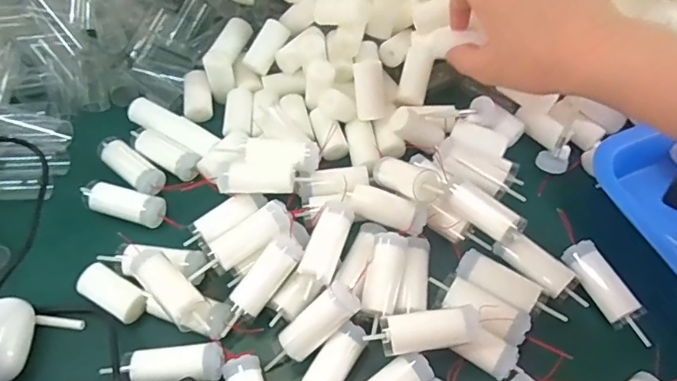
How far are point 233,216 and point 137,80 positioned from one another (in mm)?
151

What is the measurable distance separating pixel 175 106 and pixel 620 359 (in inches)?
13.69

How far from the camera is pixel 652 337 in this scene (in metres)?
0.30

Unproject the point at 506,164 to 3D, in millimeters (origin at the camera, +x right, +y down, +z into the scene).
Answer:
(119, -19, 365)

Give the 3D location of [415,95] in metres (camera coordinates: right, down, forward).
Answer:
(0.058, -0.072, 0.387)

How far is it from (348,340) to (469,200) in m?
0.11

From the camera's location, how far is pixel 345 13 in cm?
37.6

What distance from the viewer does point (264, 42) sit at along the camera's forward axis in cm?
40.6

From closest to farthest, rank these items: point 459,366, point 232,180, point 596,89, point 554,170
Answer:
point 596,89 → point 459,366 → point 232,180 → point 554,170

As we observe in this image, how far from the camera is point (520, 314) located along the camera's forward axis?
0.987 ft

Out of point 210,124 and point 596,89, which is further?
point 210,124

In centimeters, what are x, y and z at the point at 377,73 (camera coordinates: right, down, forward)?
(2.8, -8.5, 37.6)

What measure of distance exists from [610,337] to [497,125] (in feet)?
0.52

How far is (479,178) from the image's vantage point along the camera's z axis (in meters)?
0.34

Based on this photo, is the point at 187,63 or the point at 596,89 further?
the point at 187,63

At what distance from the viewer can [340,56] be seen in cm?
38.6

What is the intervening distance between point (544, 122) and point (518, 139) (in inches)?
0.88

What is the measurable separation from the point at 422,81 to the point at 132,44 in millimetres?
242

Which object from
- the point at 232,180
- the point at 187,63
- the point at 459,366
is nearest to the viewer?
the point at 459,366

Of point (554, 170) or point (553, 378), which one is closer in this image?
point (553, 378)

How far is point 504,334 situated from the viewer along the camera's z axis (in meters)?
0.29

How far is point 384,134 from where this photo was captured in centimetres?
37.4

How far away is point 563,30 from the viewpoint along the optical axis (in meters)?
0.27
